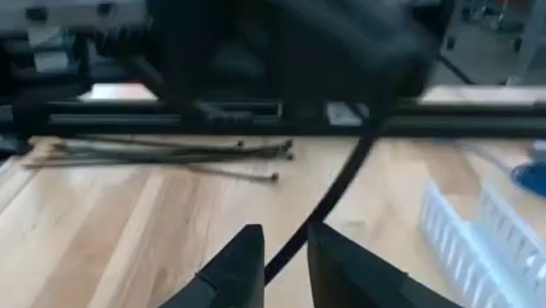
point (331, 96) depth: 0.100 meters
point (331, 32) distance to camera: 0.095 meters
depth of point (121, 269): 0.341 meters
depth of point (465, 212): 0.418 meters
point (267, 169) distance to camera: 0.479 meters
